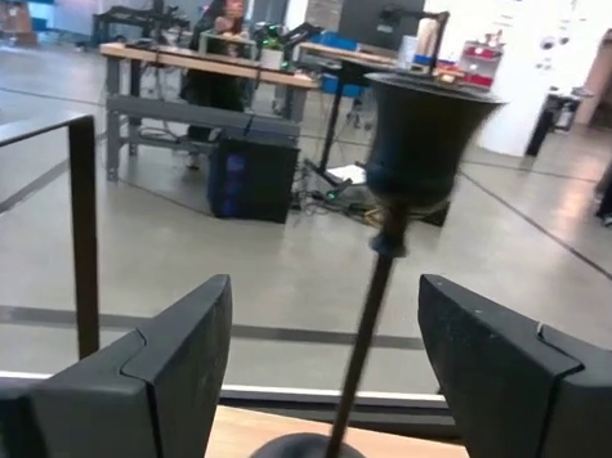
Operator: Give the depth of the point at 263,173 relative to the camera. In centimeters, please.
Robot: 250.4 cm
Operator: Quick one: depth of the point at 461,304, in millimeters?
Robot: 86 mm
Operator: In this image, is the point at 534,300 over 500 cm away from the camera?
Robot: No
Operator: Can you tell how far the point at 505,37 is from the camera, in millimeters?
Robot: 5487 mm
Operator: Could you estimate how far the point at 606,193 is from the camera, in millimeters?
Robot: 3962 mm
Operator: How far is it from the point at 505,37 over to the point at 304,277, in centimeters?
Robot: 507.5 cm
